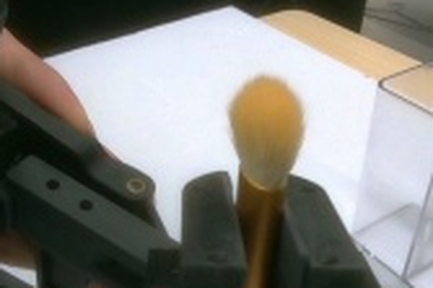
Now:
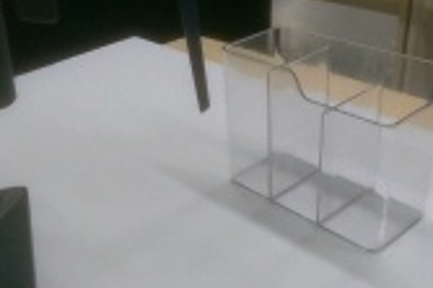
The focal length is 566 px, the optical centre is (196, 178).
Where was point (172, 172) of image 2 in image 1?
hidden
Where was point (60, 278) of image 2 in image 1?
out of view
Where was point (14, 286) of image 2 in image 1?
on the gripper
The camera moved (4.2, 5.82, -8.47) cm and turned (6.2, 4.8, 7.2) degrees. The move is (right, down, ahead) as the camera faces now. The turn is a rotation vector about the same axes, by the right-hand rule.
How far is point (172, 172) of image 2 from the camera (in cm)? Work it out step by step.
Same point in image 1: hidden, so can't triangulate
Depth by eye ~ 43.2 cm
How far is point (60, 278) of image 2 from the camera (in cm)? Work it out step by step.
Same point in image 1: out of view, so can't triangulate
Depth by eye ~ 33.7 cm
